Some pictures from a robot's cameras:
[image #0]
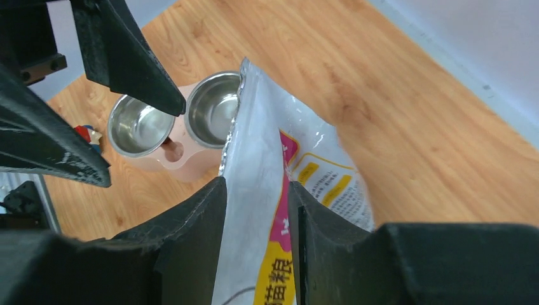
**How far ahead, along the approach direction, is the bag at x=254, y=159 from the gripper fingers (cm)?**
2.2 centimeters.

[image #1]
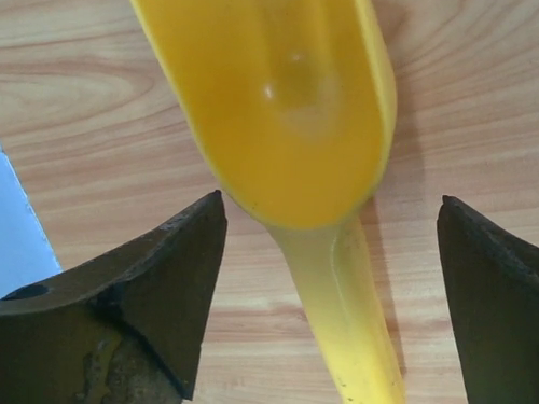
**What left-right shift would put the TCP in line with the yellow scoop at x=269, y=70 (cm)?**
Left 1.6 centimeters.

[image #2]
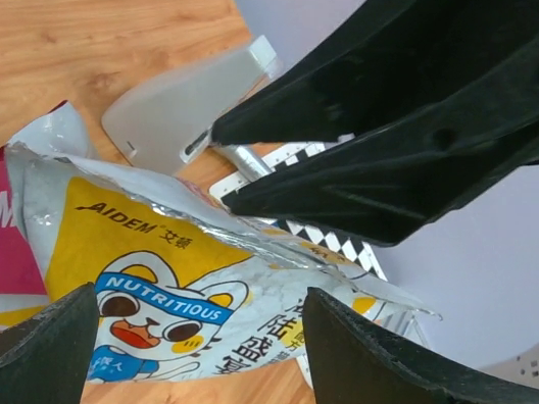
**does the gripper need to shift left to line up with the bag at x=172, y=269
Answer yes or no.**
Yes.

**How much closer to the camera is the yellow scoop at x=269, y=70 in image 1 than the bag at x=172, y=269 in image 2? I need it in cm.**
11.1 centimeters.

